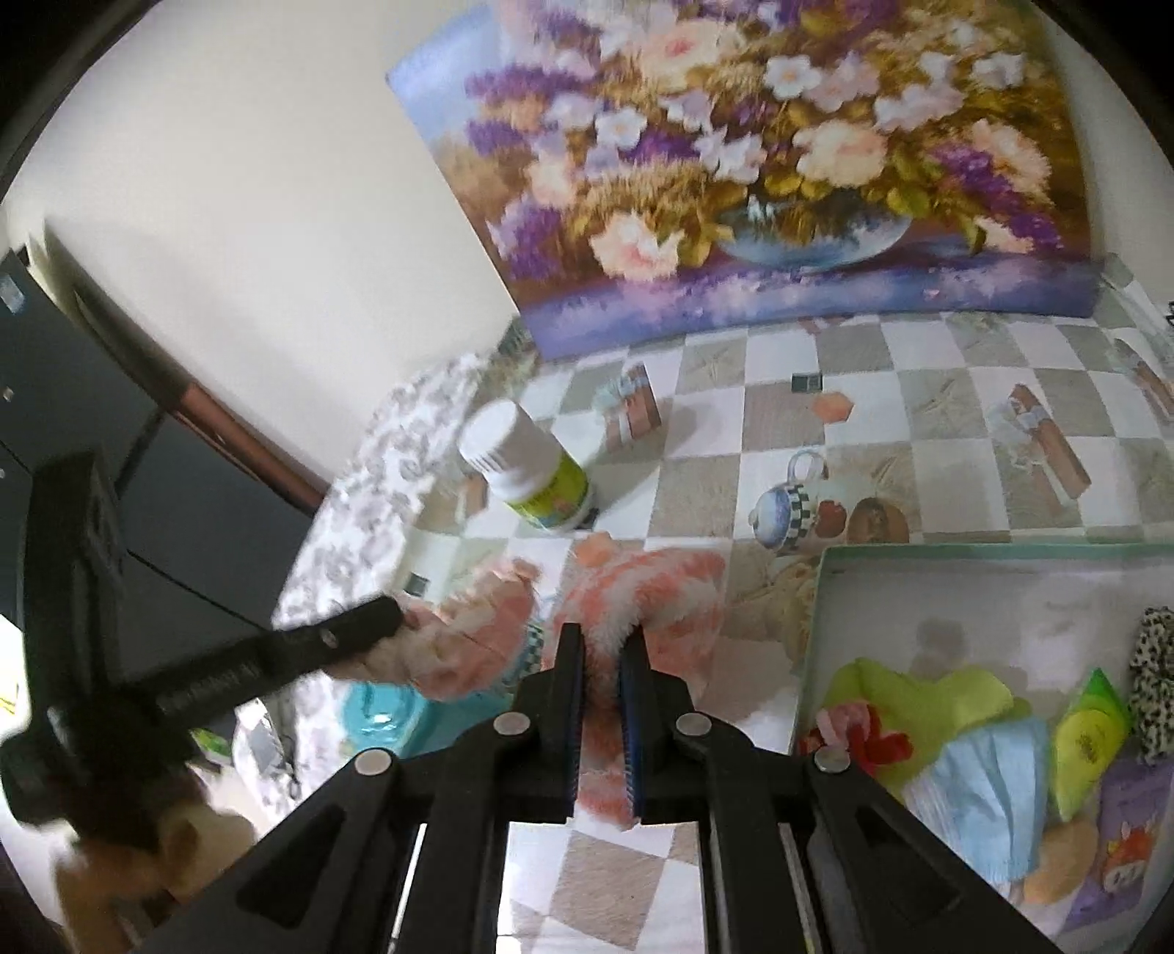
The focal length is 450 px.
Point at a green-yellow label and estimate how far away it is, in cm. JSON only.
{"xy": [564, 494], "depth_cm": 32.3}
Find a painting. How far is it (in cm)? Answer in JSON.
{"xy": [654, 170], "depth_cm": 29.3}
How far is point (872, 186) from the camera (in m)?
0.230
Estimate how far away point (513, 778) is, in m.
0.068
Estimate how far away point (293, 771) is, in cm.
36.6
